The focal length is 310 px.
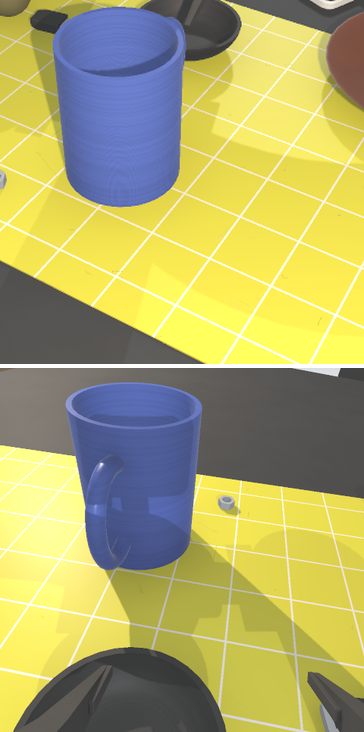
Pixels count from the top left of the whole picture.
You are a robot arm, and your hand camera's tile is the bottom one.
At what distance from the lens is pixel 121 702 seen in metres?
0.149

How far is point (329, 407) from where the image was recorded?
19.85 inches

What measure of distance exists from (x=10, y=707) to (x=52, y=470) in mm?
227

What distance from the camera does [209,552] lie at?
0.235m

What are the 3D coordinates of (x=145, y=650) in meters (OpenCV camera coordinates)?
(-0.018, 0.048, 0.150)

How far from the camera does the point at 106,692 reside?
150 millimetres

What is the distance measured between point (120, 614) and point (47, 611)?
4.4 cm

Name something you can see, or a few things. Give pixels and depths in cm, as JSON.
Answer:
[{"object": "nut", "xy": [226, 502], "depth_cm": 27.3}, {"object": "mug", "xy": [143, 466], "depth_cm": 16.5}]

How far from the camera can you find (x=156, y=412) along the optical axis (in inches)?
8.46

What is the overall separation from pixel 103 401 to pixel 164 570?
11.8cm

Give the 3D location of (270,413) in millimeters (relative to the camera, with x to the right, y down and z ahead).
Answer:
(133, -204, 465)

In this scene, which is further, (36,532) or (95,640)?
(36,532)

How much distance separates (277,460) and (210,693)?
29.1 cm

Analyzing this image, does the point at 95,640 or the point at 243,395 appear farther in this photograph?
the point at 243,395

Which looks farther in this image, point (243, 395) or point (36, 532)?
point (243, 395)

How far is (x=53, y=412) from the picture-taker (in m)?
0.419

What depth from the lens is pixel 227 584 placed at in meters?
0.213

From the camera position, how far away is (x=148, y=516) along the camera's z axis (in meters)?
0.188
